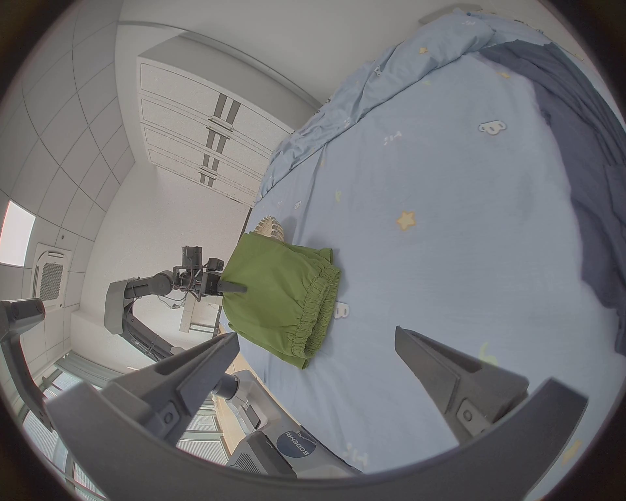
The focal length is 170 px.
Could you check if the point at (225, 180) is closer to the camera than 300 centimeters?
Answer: Yes
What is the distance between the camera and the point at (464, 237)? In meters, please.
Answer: Estimated at 0.177 meters.
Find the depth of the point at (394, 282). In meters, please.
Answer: 0.241 meters or so.
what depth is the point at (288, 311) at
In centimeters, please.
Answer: It's 31.9 centimeters away.
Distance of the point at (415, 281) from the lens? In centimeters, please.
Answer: The depth is 21.6 centimeters.
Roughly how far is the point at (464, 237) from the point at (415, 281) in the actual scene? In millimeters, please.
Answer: Close to 91 millimeters.
